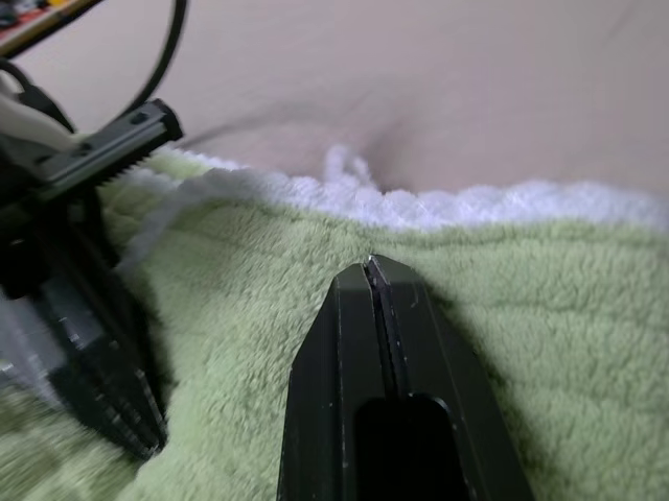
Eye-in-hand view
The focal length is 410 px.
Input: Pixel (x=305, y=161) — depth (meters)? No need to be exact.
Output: 0.15 m
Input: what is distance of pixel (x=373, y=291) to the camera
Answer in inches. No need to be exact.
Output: 3 in
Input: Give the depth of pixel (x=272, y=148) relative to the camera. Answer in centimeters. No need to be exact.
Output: 17 cm
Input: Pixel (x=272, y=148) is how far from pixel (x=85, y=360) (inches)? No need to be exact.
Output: 4 in
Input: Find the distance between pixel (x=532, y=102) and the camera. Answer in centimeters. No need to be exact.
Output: 13 cm
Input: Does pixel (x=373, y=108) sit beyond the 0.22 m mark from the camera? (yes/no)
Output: no
